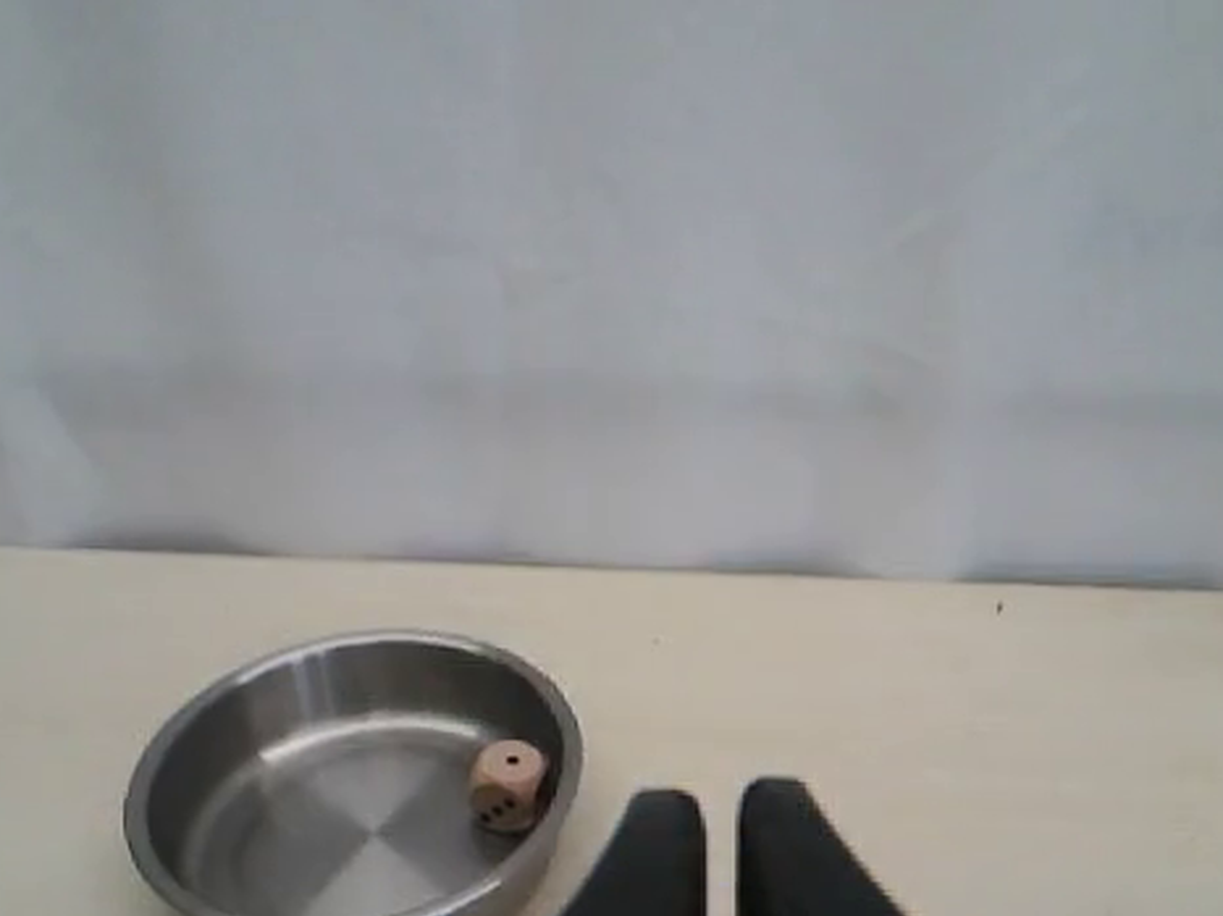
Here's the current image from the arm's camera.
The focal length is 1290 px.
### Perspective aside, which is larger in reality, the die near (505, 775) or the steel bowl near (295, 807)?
the steel bowl

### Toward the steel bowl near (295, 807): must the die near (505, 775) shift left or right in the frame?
left

